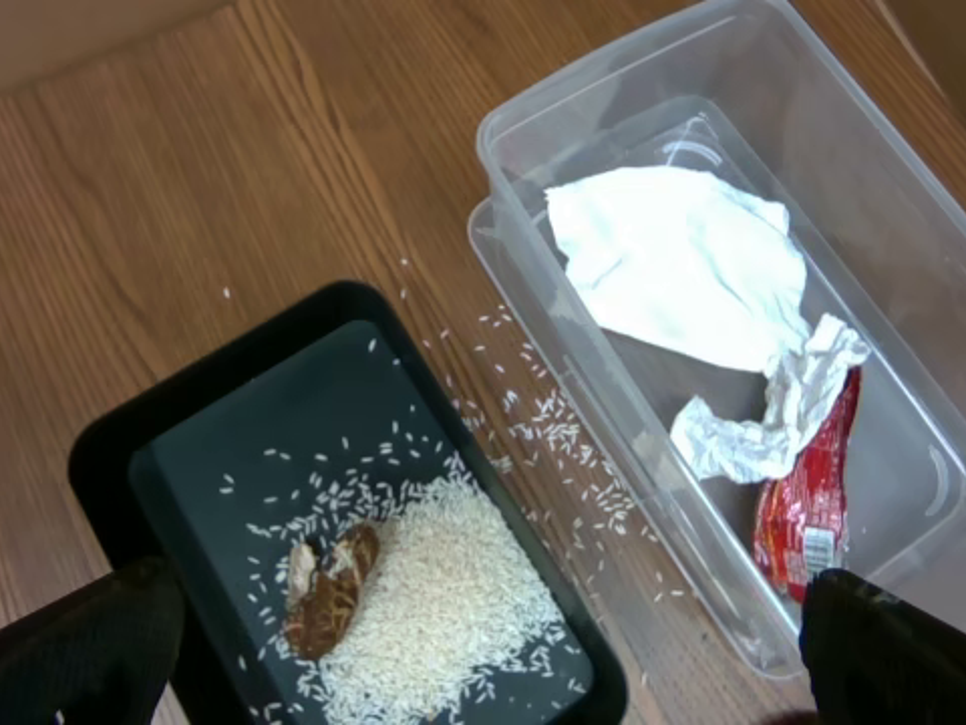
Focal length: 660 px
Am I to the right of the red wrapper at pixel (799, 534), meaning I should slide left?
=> Nope
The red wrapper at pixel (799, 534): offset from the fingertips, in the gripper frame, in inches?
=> right by 6.6, then down by 6.6, then forward by 8.3
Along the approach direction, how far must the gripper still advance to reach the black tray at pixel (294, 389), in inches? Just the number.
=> 10.6
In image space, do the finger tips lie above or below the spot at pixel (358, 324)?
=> Below
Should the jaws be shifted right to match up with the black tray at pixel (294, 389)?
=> Nope
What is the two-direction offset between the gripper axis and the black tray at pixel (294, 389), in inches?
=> left by 4.7, then down by 4.3
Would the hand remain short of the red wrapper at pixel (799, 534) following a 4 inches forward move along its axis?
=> Yep
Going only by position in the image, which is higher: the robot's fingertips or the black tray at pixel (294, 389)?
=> The black tray at pixel (294, 389)
